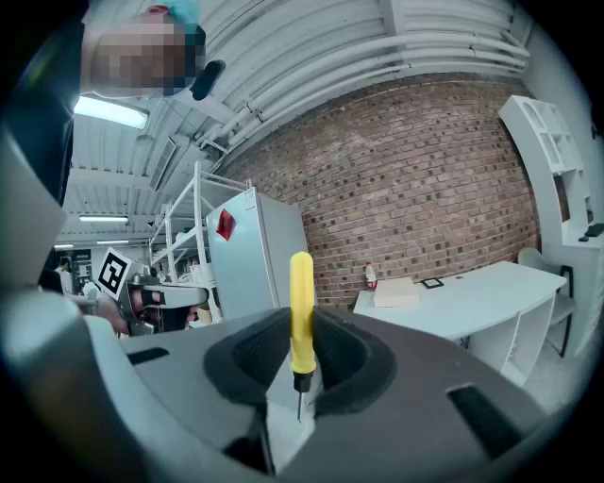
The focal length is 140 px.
Distance of the yellow-handled screwdriver at pixel <300, 315> from camera < 2 in?
no
Which is closest to the camera between the surface at <294, 315> and the surface at <390, 257>?
the surface at <294, 315>
Any idea how far the yellow-handled screwdriver at pixel <300, 315> is from the surface at <278, 319>?
0.8 in
